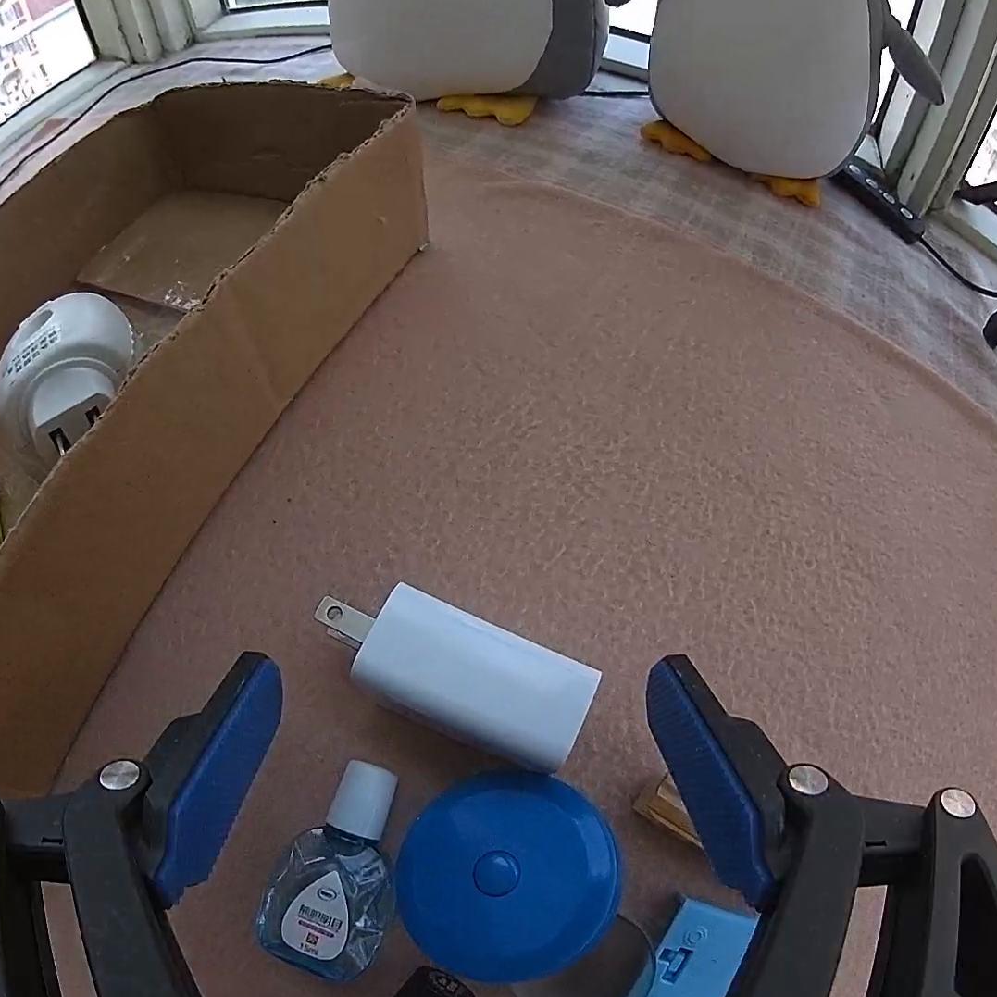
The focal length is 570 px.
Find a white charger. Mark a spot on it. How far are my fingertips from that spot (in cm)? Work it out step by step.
Where the fingertips would meet: at (466, 666), depth ≈ 12.9 cm
White charger: at (503, 694), depth ≈ 10.5 cm
Forward = object depth - fingertip depth = 10.5 - 12.9 = -2.4 cm
Right of the fingertips ≈ 0.7 cm
Down from the fingertips ≈ -0.1 cm
Distance = √(forward² + right² + down²) = √((-2.4)² + 0.7² + (-0.1)²) = 2.5 cm
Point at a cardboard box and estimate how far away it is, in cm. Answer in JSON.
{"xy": [245, 218], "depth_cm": 22.2}
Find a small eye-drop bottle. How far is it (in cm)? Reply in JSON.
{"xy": [328, 903], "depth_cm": 10.1}
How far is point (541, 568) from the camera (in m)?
0.151
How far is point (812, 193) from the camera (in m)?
0.226
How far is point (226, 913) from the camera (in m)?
0.112
